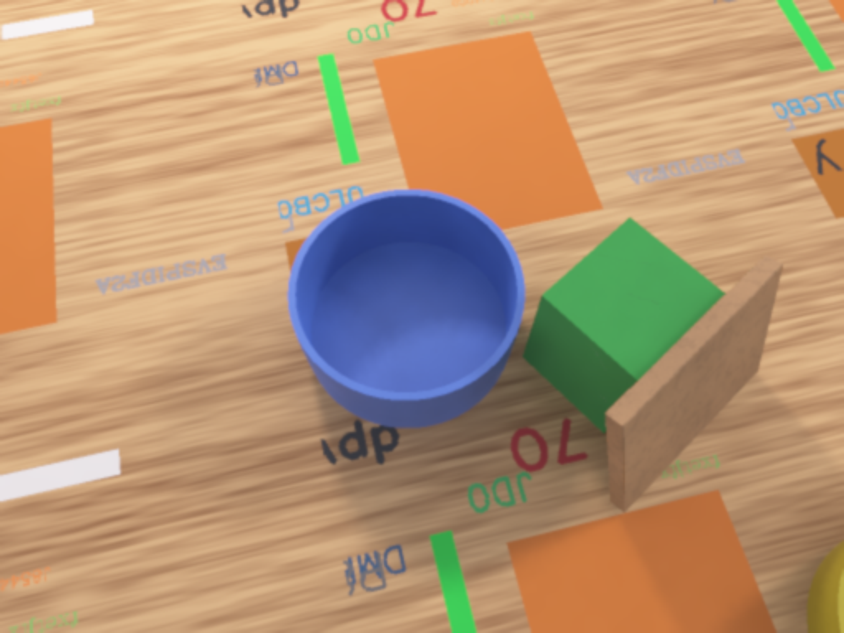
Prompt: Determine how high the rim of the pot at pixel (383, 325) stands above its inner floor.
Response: Approx. 4.1 cm

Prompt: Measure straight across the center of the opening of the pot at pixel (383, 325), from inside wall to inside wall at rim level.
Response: Approx. 9.8 cm

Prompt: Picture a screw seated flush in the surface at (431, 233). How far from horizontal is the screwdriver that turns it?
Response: Approx. 3 deg

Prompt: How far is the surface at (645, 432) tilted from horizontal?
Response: Approx. 72 deg

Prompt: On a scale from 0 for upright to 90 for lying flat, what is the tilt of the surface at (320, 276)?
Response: Approx. 3 deg

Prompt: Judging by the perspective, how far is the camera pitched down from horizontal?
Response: Approx. 65 deg

